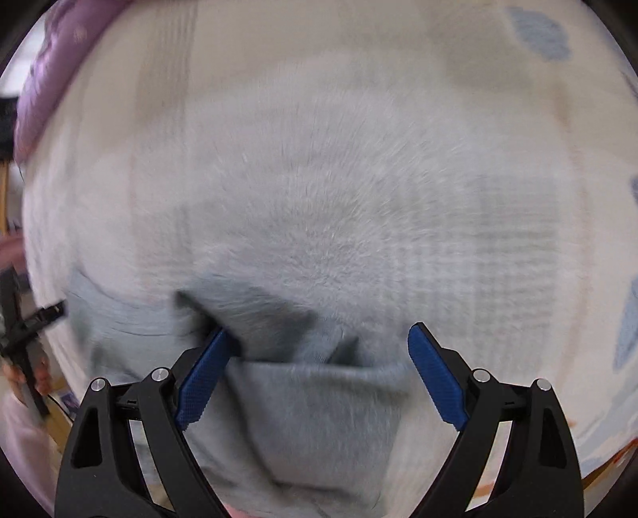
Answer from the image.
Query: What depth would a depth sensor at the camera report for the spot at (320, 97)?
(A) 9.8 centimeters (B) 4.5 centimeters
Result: (A)
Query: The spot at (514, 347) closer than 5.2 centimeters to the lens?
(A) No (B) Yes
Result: (A)
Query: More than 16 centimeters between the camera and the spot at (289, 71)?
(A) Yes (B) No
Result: (B)
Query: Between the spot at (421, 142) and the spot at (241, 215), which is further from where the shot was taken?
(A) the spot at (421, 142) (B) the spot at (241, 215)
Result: (B)
